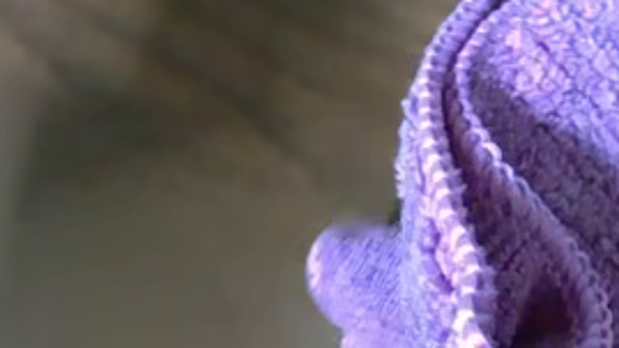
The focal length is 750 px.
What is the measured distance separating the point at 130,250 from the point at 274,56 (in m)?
0.06

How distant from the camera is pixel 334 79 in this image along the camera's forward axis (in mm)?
200

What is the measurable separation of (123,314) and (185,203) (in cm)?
3.1

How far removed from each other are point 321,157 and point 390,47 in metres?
0.03

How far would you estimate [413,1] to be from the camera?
199 millimetres

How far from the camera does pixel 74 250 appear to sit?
212mm

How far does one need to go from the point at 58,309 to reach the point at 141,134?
0.05m

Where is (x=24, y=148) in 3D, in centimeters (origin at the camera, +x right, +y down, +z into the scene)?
(-7.8, -0.7, 23.1)

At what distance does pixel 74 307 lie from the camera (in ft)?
0.68

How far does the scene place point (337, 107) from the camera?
0.20 metres

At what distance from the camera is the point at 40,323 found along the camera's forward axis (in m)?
0.21

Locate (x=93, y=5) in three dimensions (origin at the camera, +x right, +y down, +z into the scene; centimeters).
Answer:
(-6.3, -5.0, 24.2)

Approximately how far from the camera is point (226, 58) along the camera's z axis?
0.708ft

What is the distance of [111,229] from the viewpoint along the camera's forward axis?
0.689 ft

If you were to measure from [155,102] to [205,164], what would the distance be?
27mm

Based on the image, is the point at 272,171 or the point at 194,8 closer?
the point at 272,171

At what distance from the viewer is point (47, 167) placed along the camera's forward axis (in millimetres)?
225

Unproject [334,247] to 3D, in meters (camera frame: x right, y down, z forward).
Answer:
(0.006, 0.017, 0.172)

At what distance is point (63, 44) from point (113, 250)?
0.07 m
